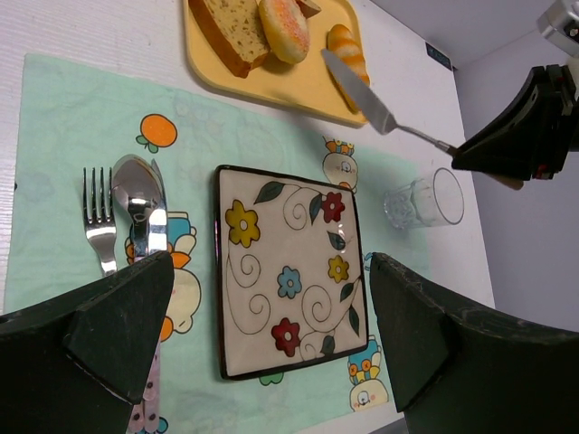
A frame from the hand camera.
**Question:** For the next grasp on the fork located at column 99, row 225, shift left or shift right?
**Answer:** Left

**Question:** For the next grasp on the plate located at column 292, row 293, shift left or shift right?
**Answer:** Right

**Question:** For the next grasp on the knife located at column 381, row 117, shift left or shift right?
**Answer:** Right

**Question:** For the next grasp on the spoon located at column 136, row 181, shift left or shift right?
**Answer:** Left

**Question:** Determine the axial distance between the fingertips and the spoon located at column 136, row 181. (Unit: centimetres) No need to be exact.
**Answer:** ~14cm

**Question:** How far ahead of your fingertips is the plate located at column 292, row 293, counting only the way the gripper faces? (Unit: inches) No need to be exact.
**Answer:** ~4in

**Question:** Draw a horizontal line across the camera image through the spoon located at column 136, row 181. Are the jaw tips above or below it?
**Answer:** Below

